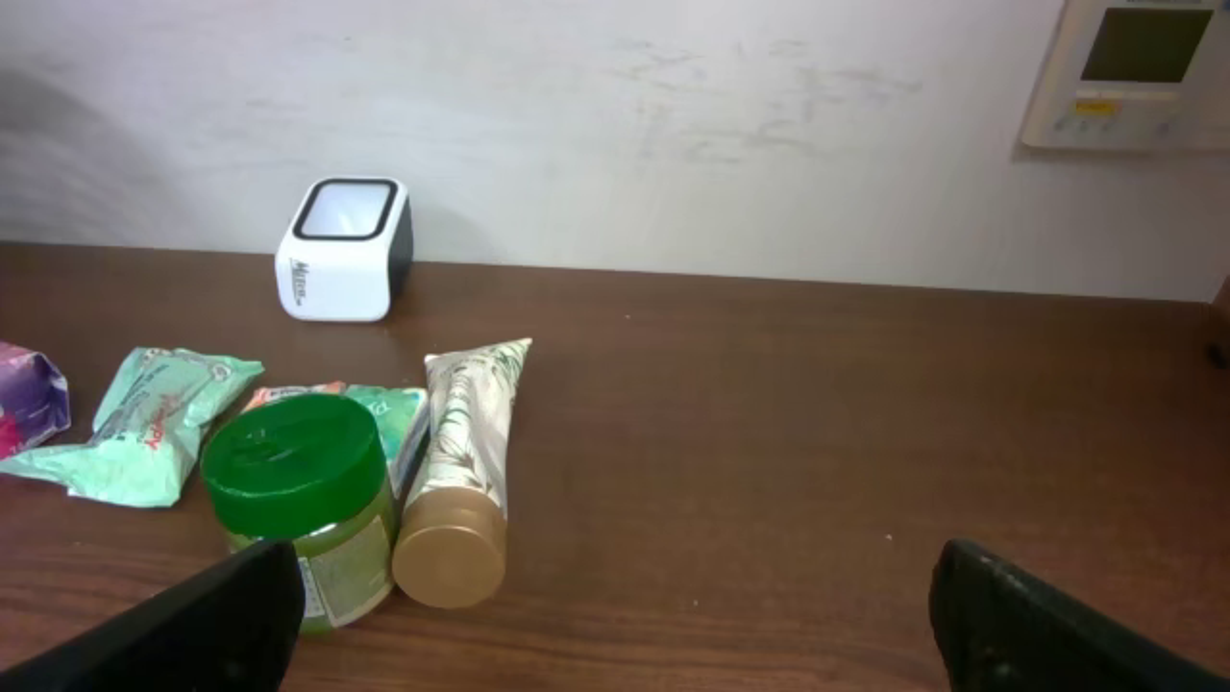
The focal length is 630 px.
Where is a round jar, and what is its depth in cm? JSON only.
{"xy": [293, 462], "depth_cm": 24.3}
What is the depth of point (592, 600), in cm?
29.1
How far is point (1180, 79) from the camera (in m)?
0.506
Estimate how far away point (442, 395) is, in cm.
34.9
